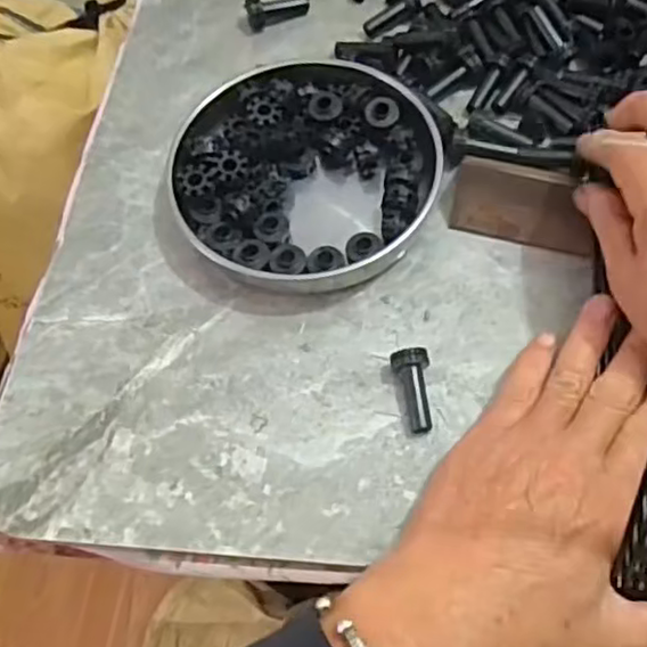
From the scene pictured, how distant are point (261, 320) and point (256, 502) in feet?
0.30

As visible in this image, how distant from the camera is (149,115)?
0.46 meters

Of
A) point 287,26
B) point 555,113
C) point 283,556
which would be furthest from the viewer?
point 287,26

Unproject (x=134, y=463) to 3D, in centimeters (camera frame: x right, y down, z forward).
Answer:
(-8.6, 6.4, 36.0)

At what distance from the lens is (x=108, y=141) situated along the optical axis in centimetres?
45.3

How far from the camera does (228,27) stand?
0.48m

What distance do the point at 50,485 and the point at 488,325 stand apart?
217mm

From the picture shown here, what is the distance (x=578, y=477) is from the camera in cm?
28.9

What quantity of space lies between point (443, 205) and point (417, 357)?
9.8 centimetres

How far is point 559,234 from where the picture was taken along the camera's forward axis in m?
0.38

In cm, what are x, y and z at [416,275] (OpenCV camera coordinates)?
(4.8, -2.5, 38.8)

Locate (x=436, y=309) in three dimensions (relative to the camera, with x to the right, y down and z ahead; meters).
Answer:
(0.058, -0.007, 0.378)

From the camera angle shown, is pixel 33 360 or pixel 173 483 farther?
pixel 33 360

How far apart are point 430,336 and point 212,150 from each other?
153mm

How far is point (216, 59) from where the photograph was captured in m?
0.47

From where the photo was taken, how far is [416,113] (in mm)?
402

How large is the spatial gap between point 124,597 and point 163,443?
33.62 inches

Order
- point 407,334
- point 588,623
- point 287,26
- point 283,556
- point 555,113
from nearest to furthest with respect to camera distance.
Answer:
point 588,623 < point 283,556 < point 407,334 < point 555,113 < point 287,26

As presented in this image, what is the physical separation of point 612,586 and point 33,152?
65.8cm

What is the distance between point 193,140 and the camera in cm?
41.0

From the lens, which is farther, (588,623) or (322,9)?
(322,9)

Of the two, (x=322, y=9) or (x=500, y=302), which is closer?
(x=500, y=302)

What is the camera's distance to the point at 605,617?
28.4 centimetres
